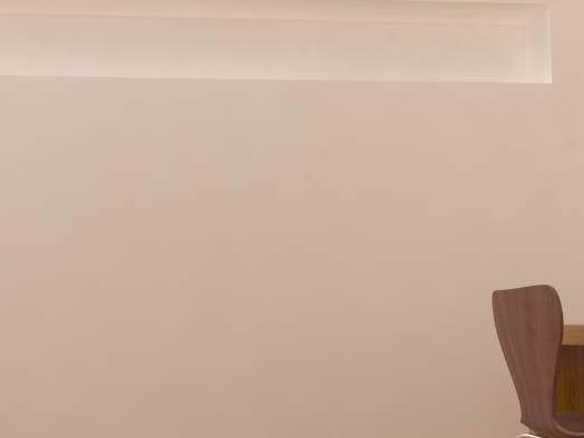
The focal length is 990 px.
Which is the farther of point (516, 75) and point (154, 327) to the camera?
point (516, 75)

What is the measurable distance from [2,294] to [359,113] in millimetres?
1205

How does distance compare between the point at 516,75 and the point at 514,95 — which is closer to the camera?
the point at 514,95

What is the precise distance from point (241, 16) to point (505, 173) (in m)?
1.00

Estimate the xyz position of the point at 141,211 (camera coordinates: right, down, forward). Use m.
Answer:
(-0.45, -0.02, 2.96)

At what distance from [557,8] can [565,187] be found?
0.58 m

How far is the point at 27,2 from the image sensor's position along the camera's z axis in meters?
3.10

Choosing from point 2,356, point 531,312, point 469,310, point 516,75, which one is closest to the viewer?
point 531,312

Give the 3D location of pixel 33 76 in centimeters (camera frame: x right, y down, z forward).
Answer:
(-77, -42, 297)

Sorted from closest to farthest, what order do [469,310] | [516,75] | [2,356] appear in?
[2,356] < [469,310] < [516,75]

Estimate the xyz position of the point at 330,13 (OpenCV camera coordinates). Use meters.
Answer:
(0.13, -0.67, 3.26)

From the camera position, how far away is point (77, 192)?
2943 mm

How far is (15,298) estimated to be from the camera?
2884 mm

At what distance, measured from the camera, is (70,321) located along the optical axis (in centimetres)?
289

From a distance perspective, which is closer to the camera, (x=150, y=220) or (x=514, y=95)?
(x=150, y=220)

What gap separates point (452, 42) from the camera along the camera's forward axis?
133 inches

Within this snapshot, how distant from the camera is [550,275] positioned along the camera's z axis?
310cm

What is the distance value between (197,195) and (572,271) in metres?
1.21

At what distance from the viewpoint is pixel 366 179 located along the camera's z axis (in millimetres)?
3061

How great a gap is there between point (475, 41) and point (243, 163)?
3.17 ft

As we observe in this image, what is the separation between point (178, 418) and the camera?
290 centimetres

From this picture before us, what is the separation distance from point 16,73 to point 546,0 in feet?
5.64

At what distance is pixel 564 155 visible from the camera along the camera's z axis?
3.15 meters
